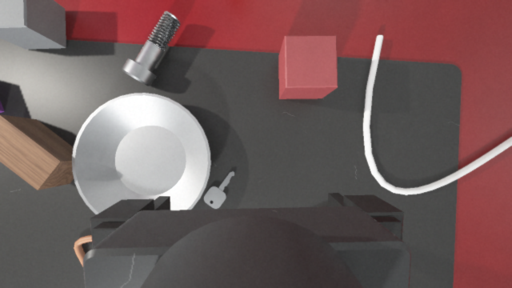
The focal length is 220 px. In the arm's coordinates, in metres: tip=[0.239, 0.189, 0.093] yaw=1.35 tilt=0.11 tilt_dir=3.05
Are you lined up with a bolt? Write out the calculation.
Bolt: pixel (152, 50)
Going straight down, the gripper lands at: (251, 180)
Offset right in the picture: about -0.103 m
Offset up in the picture: about 0.142 m
Picture right, in the arm's axes = (cos(yaw), sin(yaw)) = (cos(1.35), sin(1.35)) = (0.219, 0.976)
Picture up, in the arm's axes = (-sin(yaw), cos(yaw)) = (-0.976, 0.219)
Move = offset right * picture right + offset up * picture up = -0.103 * (0.219, 0.976) + 0.142 * (-0.976, 0.219) = (-0.161, -0.069) m
Goal = tip + move = (0.239, 0.189) + (-0.161, -0.069) = (0.078, 0.120) m
Distance to move = sqrt((-0.161)^2 + (-0.069)^2) = 0.175 m
Lined up (within 0.02 m)? 0.175 >= 0.02, so no
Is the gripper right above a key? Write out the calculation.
Key: pixel (218, 194)
Going straight down, the gripper lands at: (251, 180)
Offset right in the picture: about -0.038 m
Offset up in the picture: about -0.015 m
Picture right, in the arm's axes = (cos(yaw), sin(yaw)) = (cos(1.35), sin(1.35)) = (0.219, 0.976)
Picture up, in the arm's axes = (-sin(yaw), cos(yaw)) = (-0.976, 0.219)
Move = offset right * picture right + offset up * picture up = -0.038 * (0.219, 0.976) + (-0.015) * (-0.976, 0.219) = (0.006, -0.040) m
Goal = tip + move = (0.239, 0.189) + (0.006, -0.040) = (0.245, 0.149) m
Distance to move = sqrt(0.006^2 + (-0.040)^2) = 0.040 m
Lined up (within 0.02 m)? 0.040 >= 0.02, so no
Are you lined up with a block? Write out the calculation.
Block: pixel (307, 66)
Going straight down, the gripper lands at: (251, 180)
Offset right in the picture: about 0.054 m
Offset up in the picture: about 0.114 m
Picture right, in the arm's axes = (cos(yaw), sin(yaw)) = (cos(1.35), sin(1.35)) = (0.219, 0.976)
Picture up, in the arm's axes = (-sin(yaw), cos(yaw)) = (-0.976, 0.219)
Move = offset right * picture right + offset up * picture up = 0.054 * (0.219, 0.976) + 0.114 * (-0.976, 0.219) = (-0.099, 0.078) m
Goal = tip + move = (0.239, 0.189) + (-0.099, 0.078) = (0.140, 0.267) m
Distance to move = sqrt((-0.099)^2 + 0.078^2) = 0.126 m
Lined up (within 0.02 m)? 0.126 >= 0.02, so no
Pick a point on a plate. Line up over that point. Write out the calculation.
Plate: pixel (141, 153)
Going straight down, the gripper lands at: (251, 180)
Offset right in the picture: about -0.125 m
Offset up in the picture: about 0.032 m
Picture right, in the arm's axes = (cos(yaw), sin(yaw)) = (cos(1.35), sin(1.35)) = (0.219, 0.976)
Picture up, in the arm's axes = (-sin(yaw), cos(yaw)) = (-0.976, 0.219)
Move = offset right * picture right + offset up * picture up = -0.125 * (0.219, 0.976) + 0.032 * (-0.976, 0.219) = (-0.059, -0.115) m
Goal = tip + move = (0.239, 0.189) + (-0.059, -0.115) = (0.180, 0.074) m
Distance to move = sqrt((-0.059)^2 + (-0.115)^2) = 0.129 m
Lined up before moving (within 0.02 m)? 0.129 >= 0.02, so no
